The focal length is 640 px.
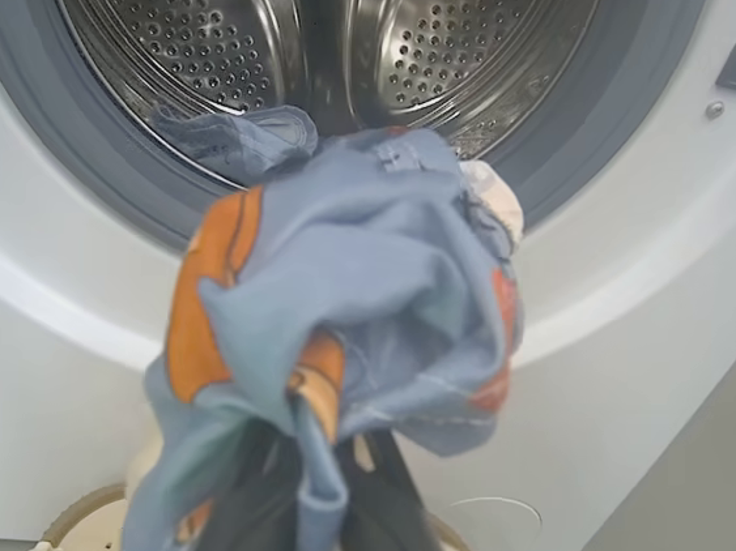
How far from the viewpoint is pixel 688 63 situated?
0.309 metres

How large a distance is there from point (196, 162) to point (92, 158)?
0.078 meters

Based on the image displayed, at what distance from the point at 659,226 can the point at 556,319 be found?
0.257 feet

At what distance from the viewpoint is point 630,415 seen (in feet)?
1.445

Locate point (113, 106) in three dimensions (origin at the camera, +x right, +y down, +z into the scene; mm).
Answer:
(-136, -91, 335)

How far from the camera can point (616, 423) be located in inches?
17.52

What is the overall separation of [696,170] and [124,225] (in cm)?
30.4

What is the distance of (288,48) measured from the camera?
0.595 m

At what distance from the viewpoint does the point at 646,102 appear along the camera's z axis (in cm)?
31.7

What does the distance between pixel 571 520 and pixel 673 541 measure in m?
0.189

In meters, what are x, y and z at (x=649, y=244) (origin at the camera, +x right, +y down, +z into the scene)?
(0.158, -0.017, 0.366)

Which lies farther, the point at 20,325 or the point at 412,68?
the point at 412,68

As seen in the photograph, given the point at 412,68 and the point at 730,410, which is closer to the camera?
the point at 412,68

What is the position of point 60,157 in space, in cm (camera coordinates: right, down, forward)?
(-15.0, -5.8, 30.5)

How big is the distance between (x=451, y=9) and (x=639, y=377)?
14.44 inches

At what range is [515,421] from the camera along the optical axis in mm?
434

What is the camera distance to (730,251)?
358mm

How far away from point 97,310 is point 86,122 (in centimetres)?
11.6

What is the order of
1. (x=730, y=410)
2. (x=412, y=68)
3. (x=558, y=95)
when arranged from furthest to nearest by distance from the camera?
1. (x=730, y=410)
2. (x=412, y=68)
3. (x=558, y=95)

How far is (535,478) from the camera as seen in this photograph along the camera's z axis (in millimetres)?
481

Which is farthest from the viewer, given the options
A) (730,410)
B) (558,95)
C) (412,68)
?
(730,410)

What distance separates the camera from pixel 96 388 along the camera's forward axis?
0.380 meters

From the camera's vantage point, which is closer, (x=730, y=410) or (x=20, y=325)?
(x=20, y=325)
